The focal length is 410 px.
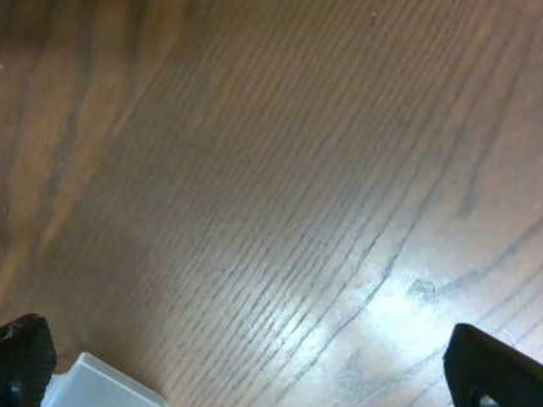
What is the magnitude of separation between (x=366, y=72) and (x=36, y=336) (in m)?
0.184

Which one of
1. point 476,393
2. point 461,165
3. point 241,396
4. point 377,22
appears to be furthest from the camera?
point 241,396

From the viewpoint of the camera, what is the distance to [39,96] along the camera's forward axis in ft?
0.635

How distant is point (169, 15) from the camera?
0.628 ft

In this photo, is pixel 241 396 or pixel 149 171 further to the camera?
pixel 241 396

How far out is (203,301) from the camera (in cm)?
23.0

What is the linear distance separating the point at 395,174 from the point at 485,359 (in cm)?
15.1

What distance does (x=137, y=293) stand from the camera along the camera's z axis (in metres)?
0.225

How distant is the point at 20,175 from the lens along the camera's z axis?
0.661 ft

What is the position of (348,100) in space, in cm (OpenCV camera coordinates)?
(3.9, -5.2, 21.2)

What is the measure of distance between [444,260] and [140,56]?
19.8 centimetres

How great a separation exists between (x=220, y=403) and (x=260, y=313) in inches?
2.57

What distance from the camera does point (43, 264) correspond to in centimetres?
21.5

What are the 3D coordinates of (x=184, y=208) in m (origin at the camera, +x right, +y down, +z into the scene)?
(-0.046, 0.003, 0.216)

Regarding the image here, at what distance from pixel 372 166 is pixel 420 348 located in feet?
0.387

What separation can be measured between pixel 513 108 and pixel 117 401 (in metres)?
0.276

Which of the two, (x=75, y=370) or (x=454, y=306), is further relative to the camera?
(x=454, y=306)

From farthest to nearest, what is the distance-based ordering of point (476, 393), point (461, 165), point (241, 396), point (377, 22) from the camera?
point (241, 396)
point (461, 165)
point (377, 22)
point (476, 393)

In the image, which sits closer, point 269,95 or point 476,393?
point 476,393

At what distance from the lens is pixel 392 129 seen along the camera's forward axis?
21.8 centimetres

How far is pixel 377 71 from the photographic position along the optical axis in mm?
210

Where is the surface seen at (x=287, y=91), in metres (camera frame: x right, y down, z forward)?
(0.008, -0.056, 0.207)

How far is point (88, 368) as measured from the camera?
230 millimetres
